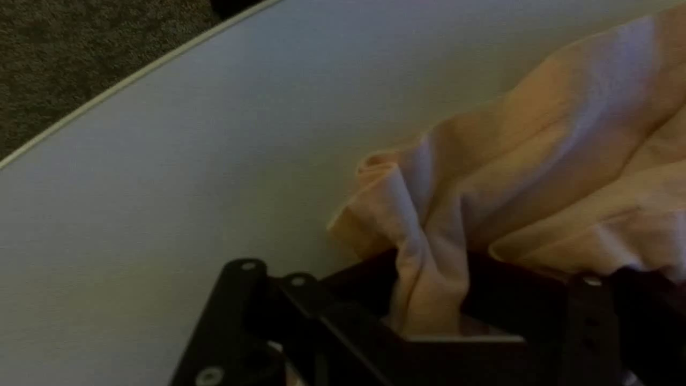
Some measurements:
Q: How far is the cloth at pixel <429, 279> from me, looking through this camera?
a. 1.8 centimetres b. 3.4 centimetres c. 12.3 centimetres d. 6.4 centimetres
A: c.
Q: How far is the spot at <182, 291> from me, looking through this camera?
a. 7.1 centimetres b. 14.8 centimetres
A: b.
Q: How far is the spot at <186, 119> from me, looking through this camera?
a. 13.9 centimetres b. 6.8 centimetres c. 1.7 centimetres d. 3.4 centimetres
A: a.
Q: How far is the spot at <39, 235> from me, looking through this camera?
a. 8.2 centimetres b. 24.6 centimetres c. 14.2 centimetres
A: c.
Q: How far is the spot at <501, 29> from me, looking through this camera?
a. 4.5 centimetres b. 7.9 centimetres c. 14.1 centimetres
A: c.
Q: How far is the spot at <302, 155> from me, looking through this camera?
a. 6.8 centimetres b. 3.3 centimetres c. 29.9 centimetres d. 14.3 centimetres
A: d.
